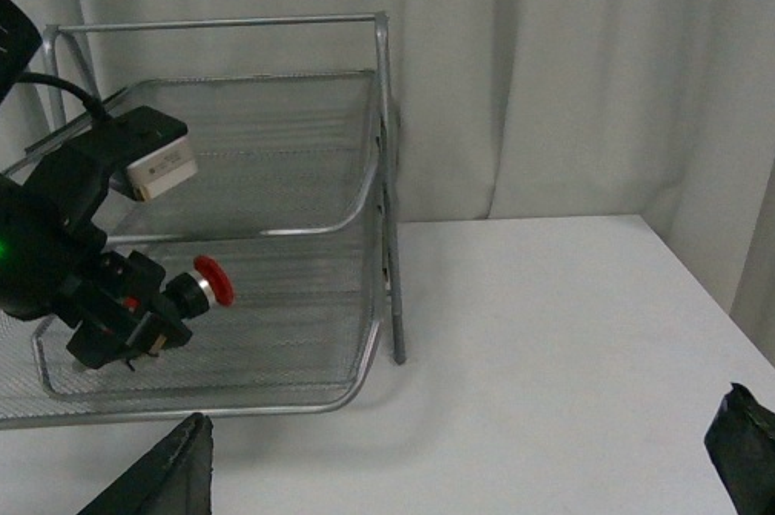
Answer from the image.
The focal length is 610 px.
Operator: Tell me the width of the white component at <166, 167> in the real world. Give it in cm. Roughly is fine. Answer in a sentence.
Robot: The white component at <166, 167> is approximately 2 cm in width.
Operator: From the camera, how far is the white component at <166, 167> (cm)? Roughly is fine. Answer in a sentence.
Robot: The camera is separated from the white component at <166, 167> by 30 cm.
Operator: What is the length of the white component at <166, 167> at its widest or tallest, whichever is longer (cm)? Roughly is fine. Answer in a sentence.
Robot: Taking its longest dimension, the white component at <166, 167> measures about 4 cm.
